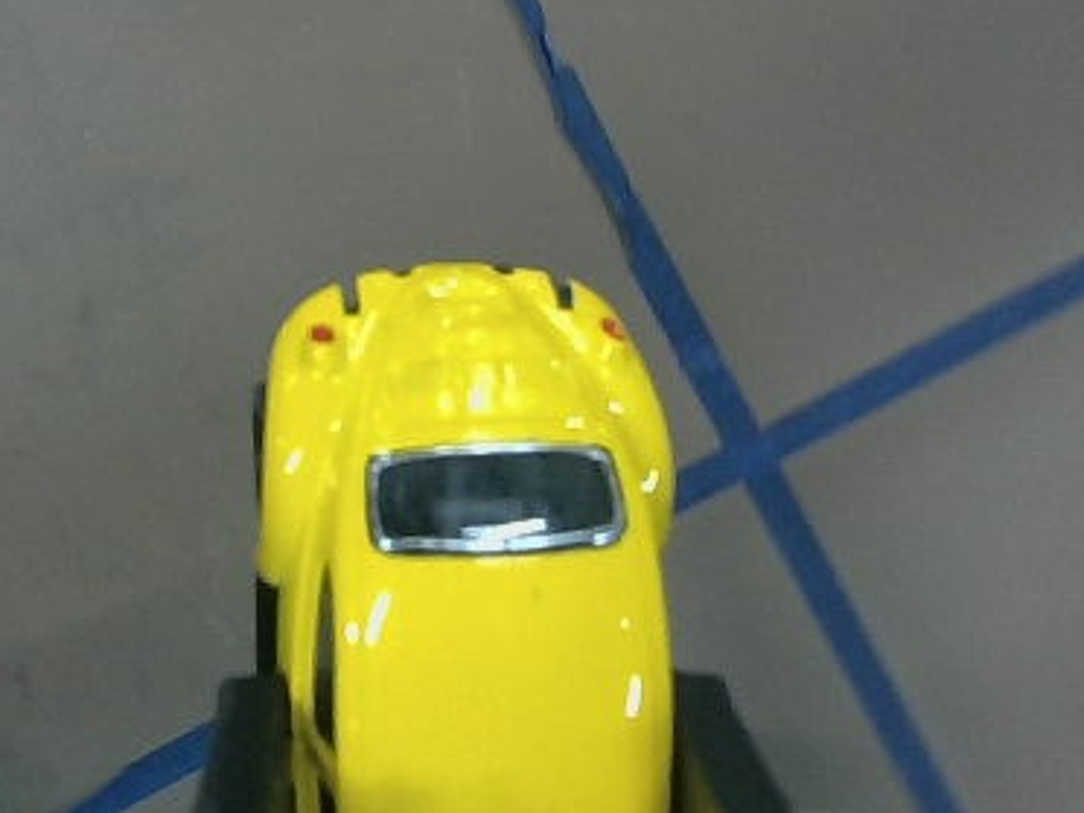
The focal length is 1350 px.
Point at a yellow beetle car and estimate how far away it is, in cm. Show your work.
Position in the image: (458, 415)
Opposite edges: (263, 614), (665, 614)
Size in the image = 665 - 263 = 402 px
Actual size ≈ 5.0 cm
Distance from the camera = focal length * actual size / size in the image = 1350 * 5.0 / 402 = 16.8 cm
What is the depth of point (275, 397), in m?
0.176
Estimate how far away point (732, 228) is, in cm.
31.9
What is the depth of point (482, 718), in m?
0.145
